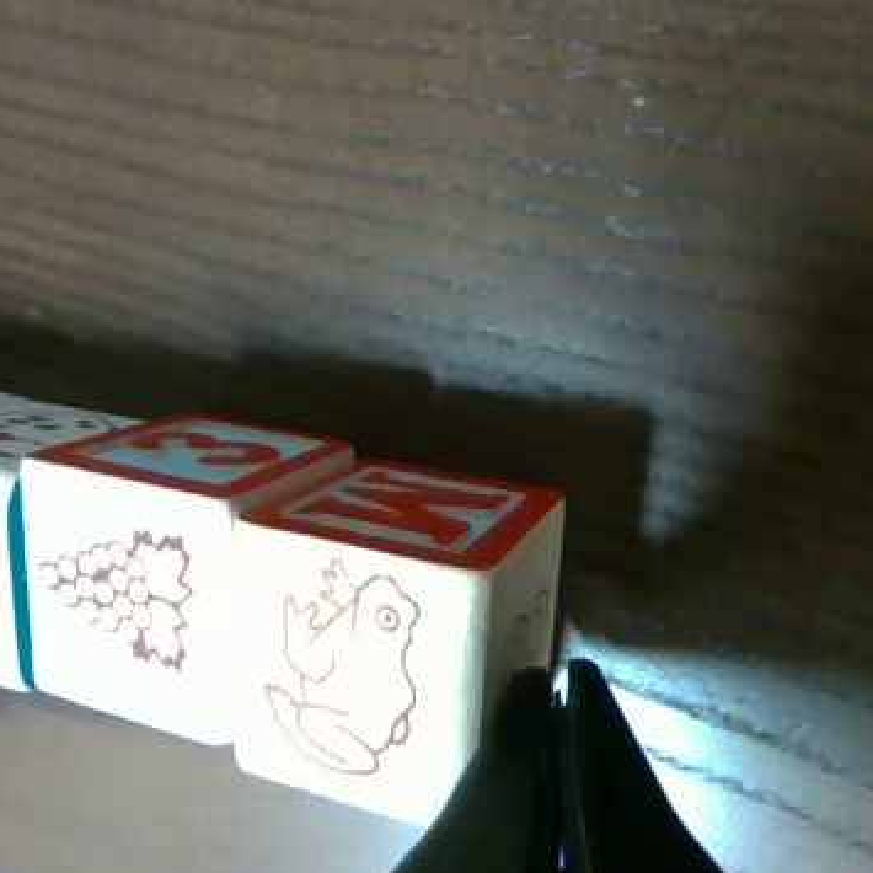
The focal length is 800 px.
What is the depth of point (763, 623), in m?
0.10
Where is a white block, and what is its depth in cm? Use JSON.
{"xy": [394, 611], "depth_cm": 7.9}
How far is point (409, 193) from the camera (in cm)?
10.2
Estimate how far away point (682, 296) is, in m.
0.10
